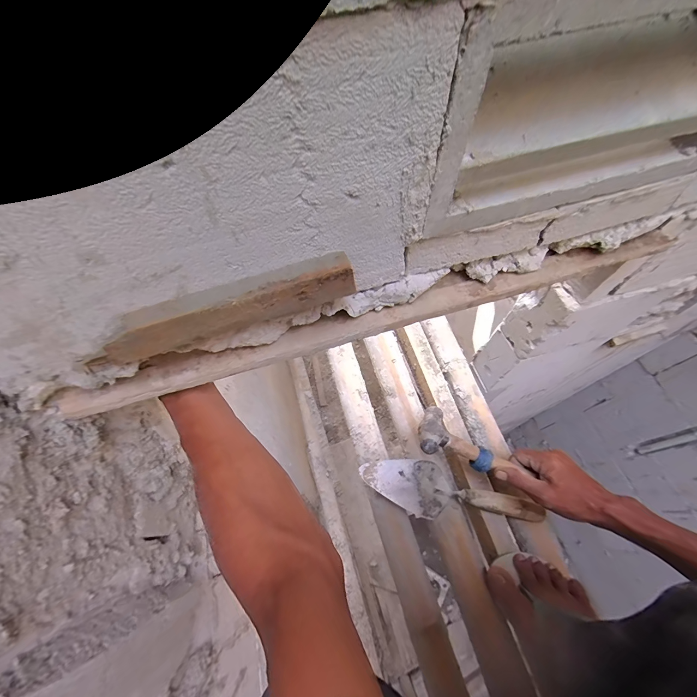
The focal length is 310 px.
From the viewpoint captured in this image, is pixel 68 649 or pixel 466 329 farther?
pixel 466 329

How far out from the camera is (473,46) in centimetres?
16.4

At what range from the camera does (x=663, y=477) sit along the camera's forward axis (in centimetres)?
107.3

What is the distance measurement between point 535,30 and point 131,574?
61.4 centimetres

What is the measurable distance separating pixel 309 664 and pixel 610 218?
1.517 ft

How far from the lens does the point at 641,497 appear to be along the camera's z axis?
1.148 metres

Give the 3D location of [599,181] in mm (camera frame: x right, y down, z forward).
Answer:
(223, -148, 273)

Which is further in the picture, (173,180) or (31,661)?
(31,661)

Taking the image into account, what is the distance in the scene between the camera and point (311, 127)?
0.177 m

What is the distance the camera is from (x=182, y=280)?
24.2 cm

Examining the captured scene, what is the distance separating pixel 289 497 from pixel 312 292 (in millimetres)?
190

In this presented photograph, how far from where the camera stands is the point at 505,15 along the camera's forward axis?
0.512 feet

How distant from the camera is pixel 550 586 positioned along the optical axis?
439 mm

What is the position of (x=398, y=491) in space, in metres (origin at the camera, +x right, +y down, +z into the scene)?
(0.082, 0.235, 0.504)

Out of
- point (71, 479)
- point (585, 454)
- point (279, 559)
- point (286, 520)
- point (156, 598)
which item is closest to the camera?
point (279, 559)

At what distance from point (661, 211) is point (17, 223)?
56.7 centimetres

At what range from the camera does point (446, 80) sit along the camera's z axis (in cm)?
17.4

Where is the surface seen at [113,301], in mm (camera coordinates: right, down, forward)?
(-183, -36, 239)

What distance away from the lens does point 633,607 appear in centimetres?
133.4

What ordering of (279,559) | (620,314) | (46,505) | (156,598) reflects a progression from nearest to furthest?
(279,559)
(46,505)
(156,598)
(620,314)

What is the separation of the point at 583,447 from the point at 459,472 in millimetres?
1262

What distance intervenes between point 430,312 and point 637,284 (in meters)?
0.418
